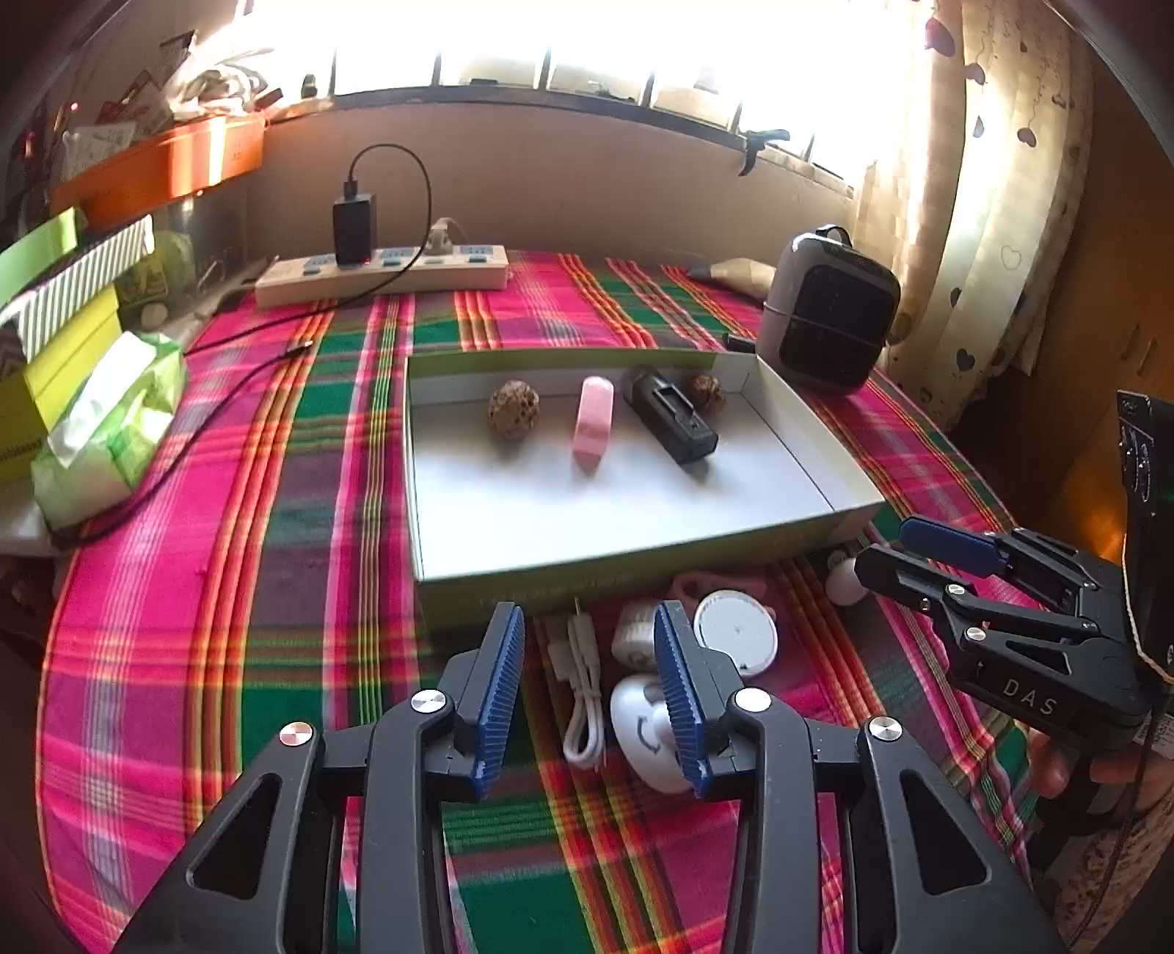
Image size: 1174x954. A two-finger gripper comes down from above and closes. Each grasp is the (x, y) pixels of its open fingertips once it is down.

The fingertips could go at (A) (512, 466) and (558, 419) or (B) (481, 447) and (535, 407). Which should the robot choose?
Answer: B

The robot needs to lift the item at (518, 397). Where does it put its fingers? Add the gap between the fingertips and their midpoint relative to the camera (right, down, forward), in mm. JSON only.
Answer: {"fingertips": [[473, 432], [551, 436]], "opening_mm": 42, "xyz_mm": [-40, -35, 239]}

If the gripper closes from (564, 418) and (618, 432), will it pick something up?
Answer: Yes

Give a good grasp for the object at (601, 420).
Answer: [[556, 424], [624, 438]]

